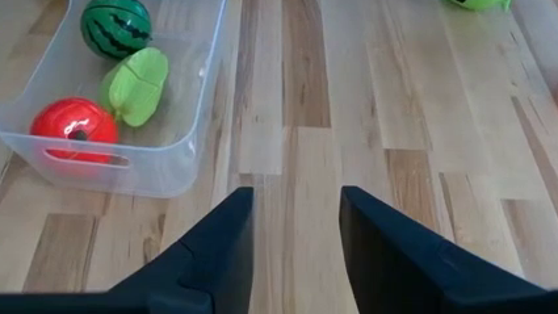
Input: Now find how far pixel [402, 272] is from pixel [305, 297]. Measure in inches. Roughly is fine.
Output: 9 in.
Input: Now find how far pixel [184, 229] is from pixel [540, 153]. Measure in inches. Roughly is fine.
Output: 12 in.
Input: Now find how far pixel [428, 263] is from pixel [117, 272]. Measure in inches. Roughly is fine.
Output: 11 in.
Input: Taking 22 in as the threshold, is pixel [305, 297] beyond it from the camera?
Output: No.
